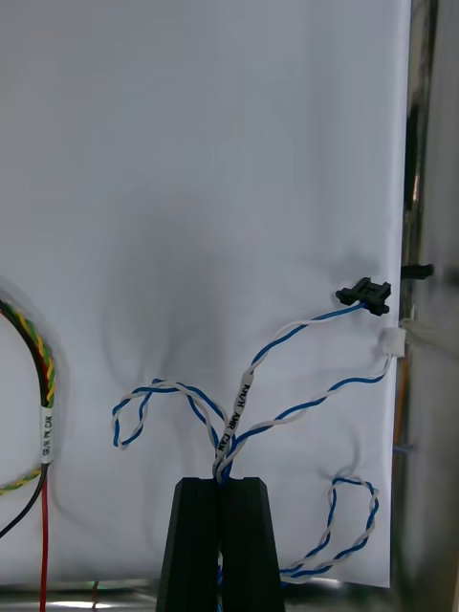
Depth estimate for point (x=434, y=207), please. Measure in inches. Around 4.0 in
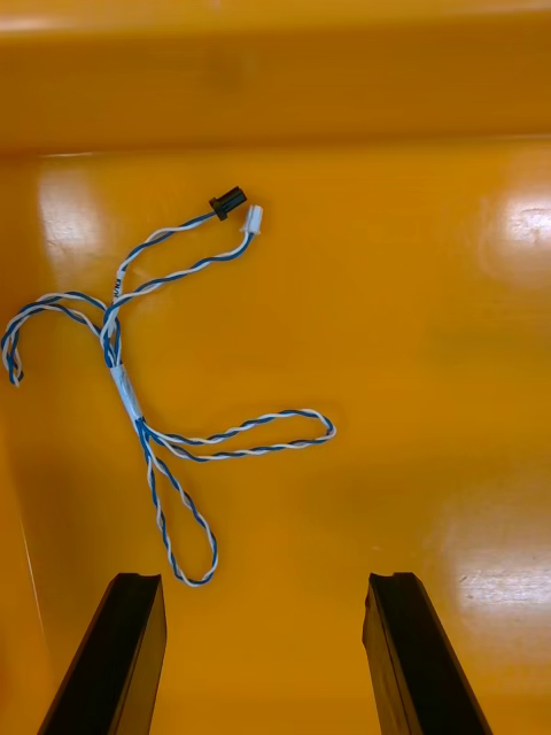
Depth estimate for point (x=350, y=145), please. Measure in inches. Around 5.4 in
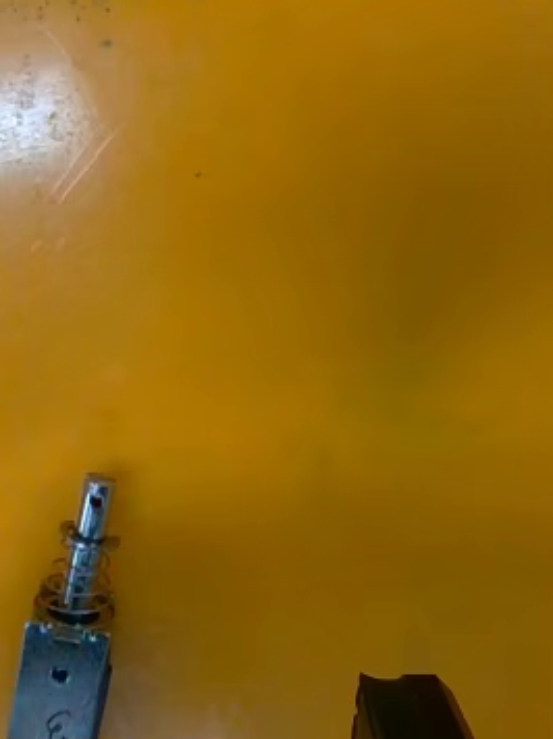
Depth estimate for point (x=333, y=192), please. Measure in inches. Around 5.1 in
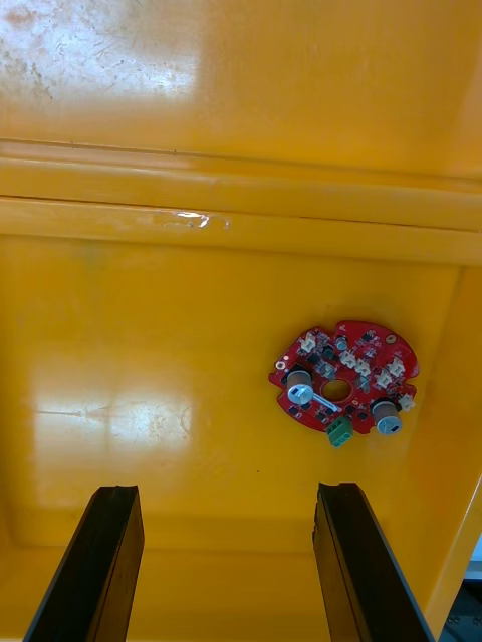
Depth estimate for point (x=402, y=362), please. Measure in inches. Around 9.7 in
